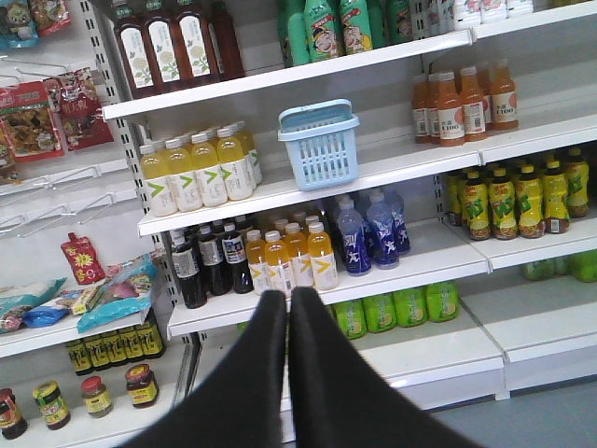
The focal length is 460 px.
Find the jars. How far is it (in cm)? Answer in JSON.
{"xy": [92, 397], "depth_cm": 130.6}
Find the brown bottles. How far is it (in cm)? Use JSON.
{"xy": [173, 47], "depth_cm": 108.7}
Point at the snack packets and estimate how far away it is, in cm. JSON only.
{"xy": [33, 112], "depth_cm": 133.8}
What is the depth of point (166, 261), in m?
1.500
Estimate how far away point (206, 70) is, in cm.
111.4
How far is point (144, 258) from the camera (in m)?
1.503
